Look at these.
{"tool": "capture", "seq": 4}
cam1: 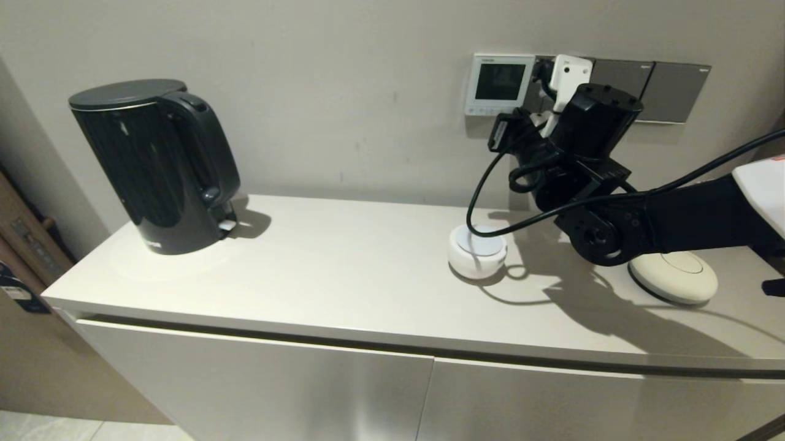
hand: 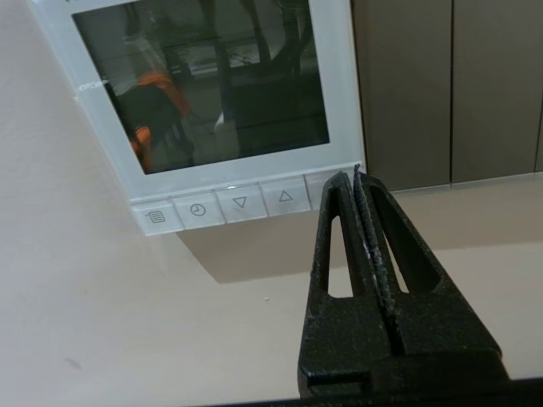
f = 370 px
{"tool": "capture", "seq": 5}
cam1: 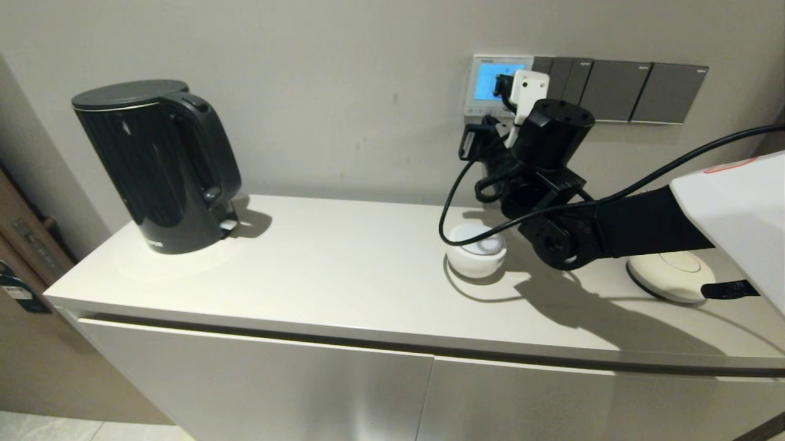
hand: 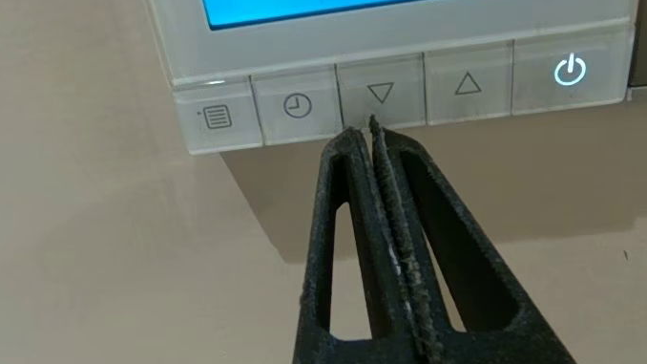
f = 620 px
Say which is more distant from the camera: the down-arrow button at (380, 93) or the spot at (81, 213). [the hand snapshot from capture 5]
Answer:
The spot at (81, 213).
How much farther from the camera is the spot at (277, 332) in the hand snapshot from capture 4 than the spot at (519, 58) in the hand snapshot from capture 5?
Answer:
7.7 cm.
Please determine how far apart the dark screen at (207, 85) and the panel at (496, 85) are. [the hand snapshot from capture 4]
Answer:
8.6 cm.
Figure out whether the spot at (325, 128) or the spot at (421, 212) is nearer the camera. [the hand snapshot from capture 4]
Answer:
The spot at (325, 128).
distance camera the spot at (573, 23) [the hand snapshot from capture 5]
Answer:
10.7 cm.
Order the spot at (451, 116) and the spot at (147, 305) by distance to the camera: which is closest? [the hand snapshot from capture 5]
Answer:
The spot at (451, 116).
